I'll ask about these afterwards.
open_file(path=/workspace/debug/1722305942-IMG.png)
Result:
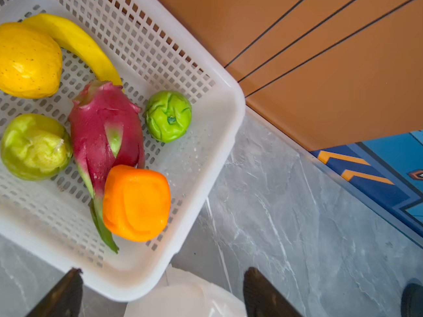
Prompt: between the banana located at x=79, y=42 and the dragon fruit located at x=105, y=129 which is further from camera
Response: The banana.

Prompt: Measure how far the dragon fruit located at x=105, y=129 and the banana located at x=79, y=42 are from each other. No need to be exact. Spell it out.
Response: One hundred thirty-seven millimetres.

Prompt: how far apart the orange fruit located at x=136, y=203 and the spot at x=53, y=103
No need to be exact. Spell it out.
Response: One hundred eighty-two millimetres.

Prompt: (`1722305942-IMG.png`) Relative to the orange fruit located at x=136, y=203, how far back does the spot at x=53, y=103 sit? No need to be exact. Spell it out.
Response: Fifty-five millimetres.

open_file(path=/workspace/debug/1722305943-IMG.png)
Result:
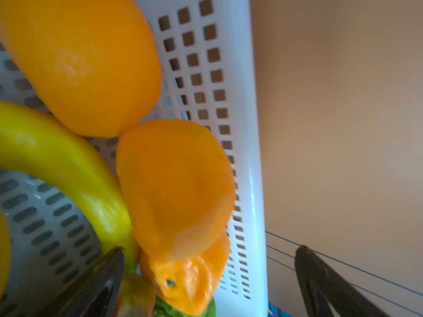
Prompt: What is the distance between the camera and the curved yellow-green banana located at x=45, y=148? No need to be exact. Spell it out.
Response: Eighty-six millimetres.

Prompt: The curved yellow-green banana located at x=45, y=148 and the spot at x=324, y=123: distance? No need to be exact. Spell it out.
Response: One hundred eighty-nine millimetres.

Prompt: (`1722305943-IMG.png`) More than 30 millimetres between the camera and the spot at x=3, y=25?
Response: Yes.

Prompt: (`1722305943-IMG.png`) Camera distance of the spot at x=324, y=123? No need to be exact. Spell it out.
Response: One hundred fifty millimetres.

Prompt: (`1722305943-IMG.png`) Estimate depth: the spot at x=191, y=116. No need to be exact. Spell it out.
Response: One hundred twenty-three millimetres.

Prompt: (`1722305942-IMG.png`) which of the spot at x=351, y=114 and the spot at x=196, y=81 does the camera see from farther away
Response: The spot at x=351, y=114.

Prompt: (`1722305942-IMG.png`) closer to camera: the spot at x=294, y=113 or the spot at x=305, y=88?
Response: The spot at x=305, y=88.

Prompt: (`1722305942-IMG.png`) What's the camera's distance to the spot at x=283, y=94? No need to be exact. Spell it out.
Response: Four hundred twenty-two millimetres.

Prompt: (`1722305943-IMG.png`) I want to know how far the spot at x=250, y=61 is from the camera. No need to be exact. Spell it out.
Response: Ninety-seven millimetres.

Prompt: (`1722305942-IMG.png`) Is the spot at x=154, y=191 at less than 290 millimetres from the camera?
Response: Yes.

